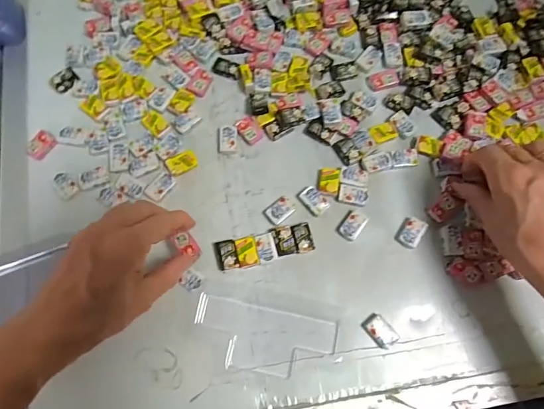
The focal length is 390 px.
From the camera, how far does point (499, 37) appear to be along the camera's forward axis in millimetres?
396

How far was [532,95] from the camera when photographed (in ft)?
1.278

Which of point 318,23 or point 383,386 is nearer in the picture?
point 383,386

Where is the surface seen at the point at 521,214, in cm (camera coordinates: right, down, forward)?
(17.3, 0.7, 26.8)

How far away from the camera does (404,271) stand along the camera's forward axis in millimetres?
342

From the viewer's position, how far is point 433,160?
0.369 meters

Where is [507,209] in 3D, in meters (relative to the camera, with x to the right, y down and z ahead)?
(0.170, 0.004, 0.278)

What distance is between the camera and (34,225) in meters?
0.346

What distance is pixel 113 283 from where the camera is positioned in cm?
24.6

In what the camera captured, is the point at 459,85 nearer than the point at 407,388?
No

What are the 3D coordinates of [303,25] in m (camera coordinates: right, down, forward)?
(0.033, -0.185, 0.398)

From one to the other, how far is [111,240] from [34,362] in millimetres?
80

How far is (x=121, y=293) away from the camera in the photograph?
0.250 meters

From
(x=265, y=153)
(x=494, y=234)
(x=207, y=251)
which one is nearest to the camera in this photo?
(x=494, y=234)

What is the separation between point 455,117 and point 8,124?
0.435 meters

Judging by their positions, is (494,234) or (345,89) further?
(345,89)

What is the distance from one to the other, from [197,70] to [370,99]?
0.175 meters

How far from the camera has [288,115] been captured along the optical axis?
1.200ft

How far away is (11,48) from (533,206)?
0.497 meters

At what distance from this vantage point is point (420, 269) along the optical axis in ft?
1.125

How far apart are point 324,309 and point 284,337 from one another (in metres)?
0.042

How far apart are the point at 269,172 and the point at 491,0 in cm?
32.4

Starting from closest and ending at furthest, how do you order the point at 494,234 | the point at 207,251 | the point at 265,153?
the point at 494,234
the point at 207,251
the point at 265,153
